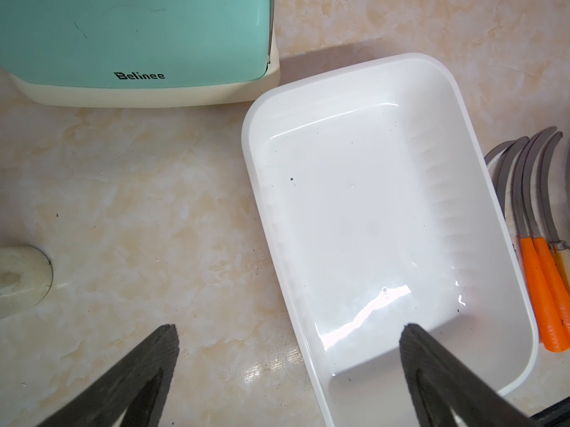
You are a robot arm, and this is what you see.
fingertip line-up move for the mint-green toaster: left by 0.166 meters, up by 0.103 meters
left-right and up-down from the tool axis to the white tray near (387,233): right by 0.132 meters, down by 0.085 meters
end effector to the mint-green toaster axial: 0.162 meters
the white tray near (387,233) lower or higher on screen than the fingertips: higher
